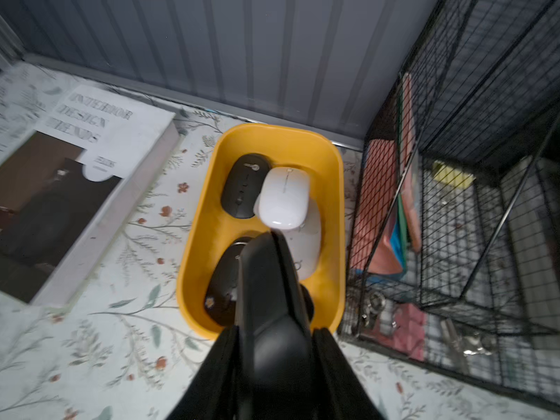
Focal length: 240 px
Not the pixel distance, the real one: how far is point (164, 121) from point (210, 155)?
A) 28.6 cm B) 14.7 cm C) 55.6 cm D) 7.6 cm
D) 7.6 cm
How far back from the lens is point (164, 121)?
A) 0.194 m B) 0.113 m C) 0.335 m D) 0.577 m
C) 0.335 m
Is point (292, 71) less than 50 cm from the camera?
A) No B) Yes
B) Yes
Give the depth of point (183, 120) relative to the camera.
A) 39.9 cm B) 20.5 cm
A) 39.9 cm
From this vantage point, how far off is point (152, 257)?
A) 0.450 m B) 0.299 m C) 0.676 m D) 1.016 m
B) 0.299 m
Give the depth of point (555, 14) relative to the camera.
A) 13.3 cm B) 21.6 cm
B) 21.6 cm
